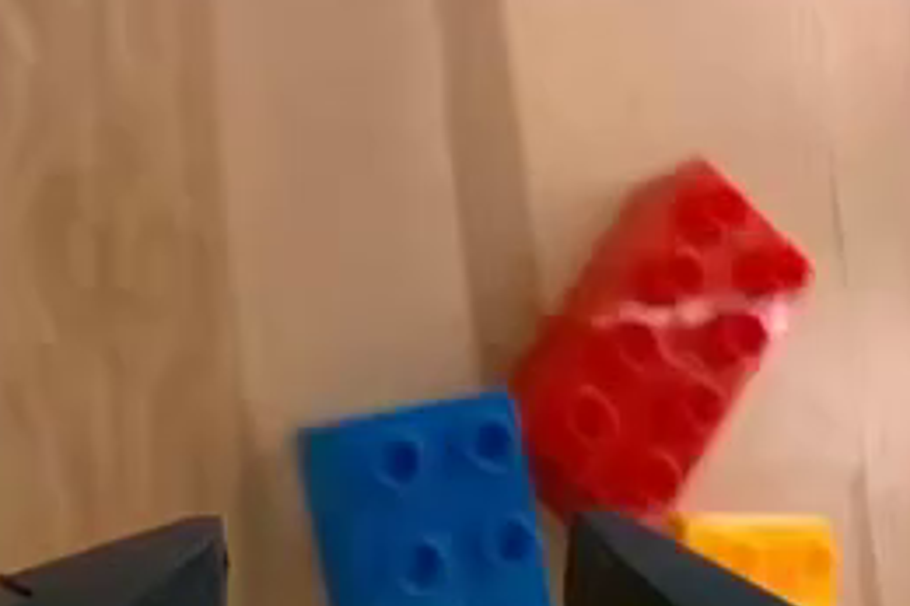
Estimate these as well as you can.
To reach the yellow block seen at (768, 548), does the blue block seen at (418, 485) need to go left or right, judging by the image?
Right.
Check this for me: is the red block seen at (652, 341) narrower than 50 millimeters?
Yes.
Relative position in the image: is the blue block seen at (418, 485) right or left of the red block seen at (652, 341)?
Left.
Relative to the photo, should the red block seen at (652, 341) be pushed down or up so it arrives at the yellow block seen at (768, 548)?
Down.
